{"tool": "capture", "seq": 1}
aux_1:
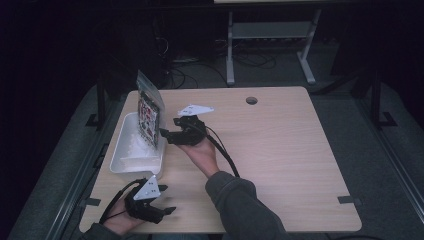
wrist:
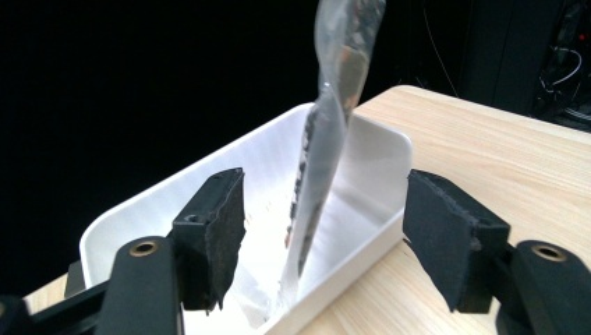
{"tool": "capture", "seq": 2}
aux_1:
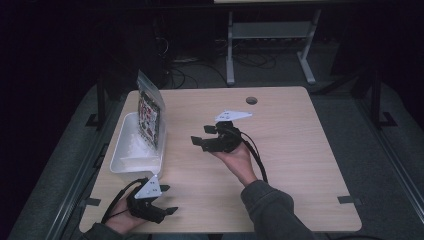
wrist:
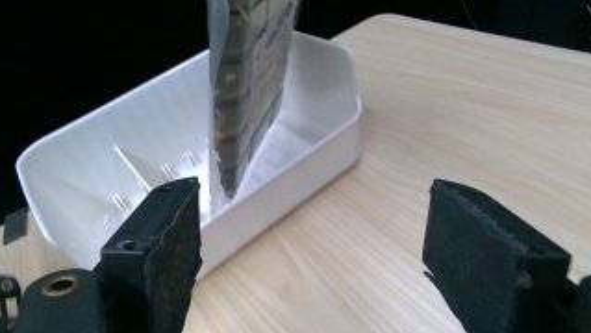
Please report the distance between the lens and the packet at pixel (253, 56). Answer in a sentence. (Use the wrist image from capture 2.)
Judging by eye, the packet at pixel (253, 56) is 22.9cm from the camera.
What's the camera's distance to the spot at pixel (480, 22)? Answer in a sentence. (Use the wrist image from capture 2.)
The camera sees the spot at pixel (480, 22) at a depth of 130.7cm.
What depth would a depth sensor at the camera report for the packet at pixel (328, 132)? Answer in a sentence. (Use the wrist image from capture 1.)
The packet at pixel (328, 132) sits 12.6cm from the camera.
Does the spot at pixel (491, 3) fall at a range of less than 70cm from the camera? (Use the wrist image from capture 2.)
Nope
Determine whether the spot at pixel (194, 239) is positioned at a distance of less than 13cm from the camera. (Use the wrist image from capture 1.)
Yep
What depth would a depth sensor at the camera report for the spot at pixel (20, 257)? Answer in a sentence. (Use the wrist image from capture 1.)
The distance between the lens and the spot at pixel (20, 257) is 64.3cm.
